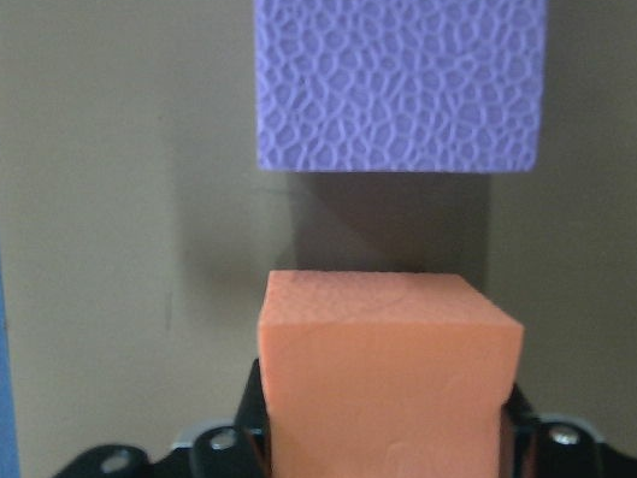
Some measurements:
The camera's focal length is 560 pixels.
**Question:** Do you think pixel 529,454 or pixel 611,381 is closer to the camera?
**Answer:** pixel 529,454

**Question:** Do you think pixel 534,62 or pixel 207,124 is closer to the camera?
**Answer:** pixel 534,62

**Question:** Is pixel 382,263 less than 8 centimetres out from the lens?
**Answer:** no

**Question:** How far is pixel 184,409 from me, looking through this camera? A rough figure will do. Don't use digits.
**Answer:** twenty centimetres

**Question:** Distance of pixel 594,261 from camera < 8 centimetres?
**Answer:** no

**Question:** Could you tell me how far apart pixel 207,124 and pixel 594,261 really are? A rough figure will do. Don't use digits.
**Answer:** thirteen centimetres

